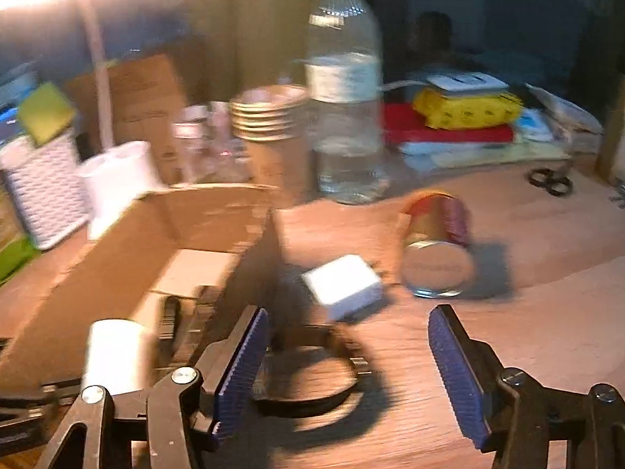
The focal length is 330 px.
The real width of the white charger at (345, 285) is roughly five centimetres.
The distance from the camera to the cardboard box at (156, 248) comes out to twenty-five centimetres.
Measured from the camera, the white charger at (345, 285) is twenty-two centimetres away.
